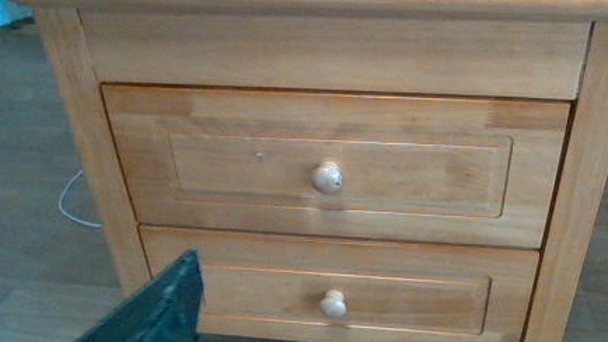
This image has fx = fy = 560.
gap fingertips the wooden nightstand at column 339, row 6 (metres) ... 0.306
